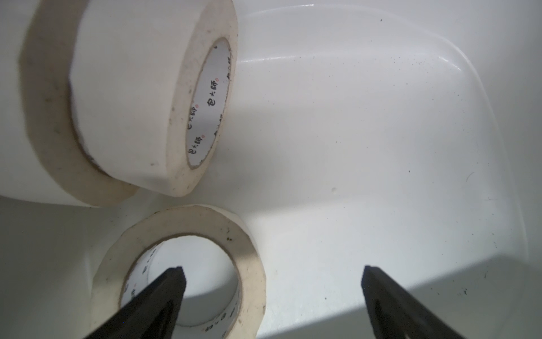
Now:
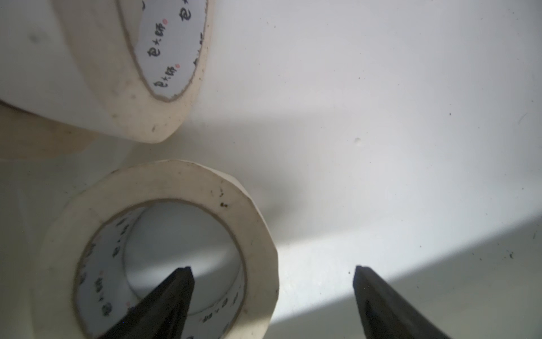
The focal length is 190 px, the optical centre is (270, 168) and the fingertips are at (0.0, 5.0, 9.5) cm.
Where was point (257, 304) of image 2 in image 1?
[249, 317]
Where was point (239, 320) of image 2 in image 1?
[235, 328]
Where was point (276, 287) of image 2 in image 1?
[264, 304]
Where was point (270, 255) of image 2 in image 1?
[261, 278]
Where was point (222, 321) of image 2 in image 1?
[220, 330]
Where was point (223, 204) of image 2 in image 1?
[228, 239]
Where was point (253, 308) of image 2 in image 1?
[246, 319]
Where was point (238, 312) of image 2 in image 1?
[234, 322]
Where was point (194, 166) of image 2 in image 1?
[211, 210]
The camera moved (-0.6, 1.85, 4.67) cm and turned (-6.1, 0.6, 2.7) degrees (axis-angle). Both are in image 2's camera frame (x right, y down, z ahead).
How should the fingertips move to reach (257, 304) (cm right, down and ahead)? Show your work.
In image 1: (249, 317)
Lens distortion: small, but non-square pixels can throw off triangulation
Estimated depth ≈ 9.3 cm
Right of the camera ≈ -0.6 cm
Down from the camera ≈ 6.2 cm
From the fingertips = (right, down, depth) − fingertips = (-0.6, 6.2, 9.3) − (0.0, 5.0, 9.5) = (-0.6, 1.2, -0.2) cm
Is that point where the fingertips would close? yes
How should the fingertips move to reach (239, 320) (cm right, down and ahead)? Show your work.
In image 1: (235, 328)
Lens distortion: small, but non-square pixels can throw off triangulation
Estimated depth ≈ 9.2 cm
Right of the camera ≈ -1.5 cm
Down from the camera ≈ 6.9 cm
From the fingertips = (right, down, depth) − fingertips = (-1.5, 6.9, 9.2) − (0.0, 5.0, 9.5) = (-1.5, 1.9, -0.3) cm
Is that point where the fingertips would close? maybe
